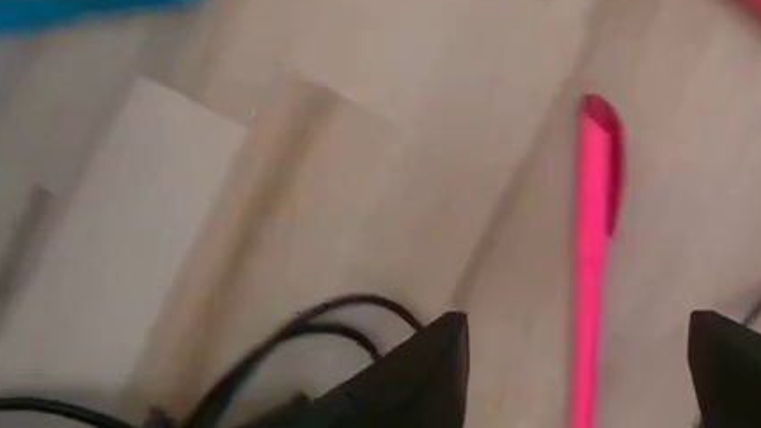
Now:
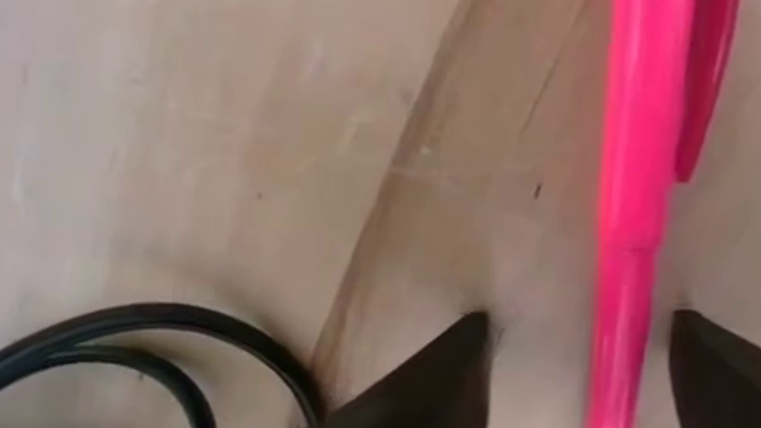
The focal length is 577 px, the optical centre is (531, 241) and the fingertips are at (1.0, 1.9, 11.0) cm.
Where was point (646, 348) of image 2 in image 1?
[600, 315]
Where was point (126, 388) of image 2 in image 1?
[333, 349]
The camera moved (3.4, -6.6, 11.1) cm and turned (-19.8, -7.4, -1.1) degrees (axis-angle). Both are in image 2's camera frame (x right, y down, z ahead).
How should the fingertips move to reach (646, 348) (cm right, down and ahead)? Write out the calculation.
Match in image 1: (600, 315)
Lens distortion: small
Corrected for the turn = (600, 315) rotated by (19.8, 7.4, 1.1) degrees = (680, 114)
Parallax in y = 114 - 348 = -234 px
Pixels from centre = 114 - 241 = -127 px
Depth = (focal length × move down - pixels from centre × move ahead) / parallax = (577 × (-6.6) - (-127) × 11.1) / (-234) = (-3808.2 - (-1409.7)) / (-234) = -2398.5 / (-234) = 10.2 cm
Right of the camera = (x - centre x) × depth / focal length = (646 - 531) × 10.2 / 577 = 2.0 cm
Down from the camera = (y - centre y) × depth / focal length = (348 - 241) × 10.2 / 577 = 1.9 cm
From the fingertips = (right, down, depth) - fingertips = (2.0, 1.9, 10.2) - (1.0, 1.9, 11.0) = (1.0, 0.0, -0.8) cm
If I closed now, would that point be between the fingertips? yes
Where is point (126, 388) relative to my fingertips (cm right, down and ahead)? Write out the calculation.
Match in image 1: (333, 349)
Lens distortion: small
Corrected for the turn = (333, 349) rotated by (19.8, 7.4, 1.1) degrees = (414, 144)
Parallax in x = 414 - 126 = 288 px
Pixels from centre = 414 - 531 = -117 px
Depth = (focal length × move right - pixels from centre × move ahead) / parallax = (577 × 3.4 - (-117) × 11.1) / 288 = (1961.8 - (-1298.7)) / 288 = 3260.5 / 288 = 11.3 cm
Right of the camera = (x - centre x) × depth / focal length = (126 - 531) × 11.3 / 577 = -7.9 cm
Down from the camera = (y - centre y) × depth / focal length = (388 - 241) × 11.3 / 577 = 2.9 cm
From the fingertips = (right, down, depth) - fingertips = (-7.9, 2.9, 11.3) - (1.0, 1.9, 11.0) = (-8.9, 1.0, 0.3) cm
If I closed now, would that point be between the fingertips? no
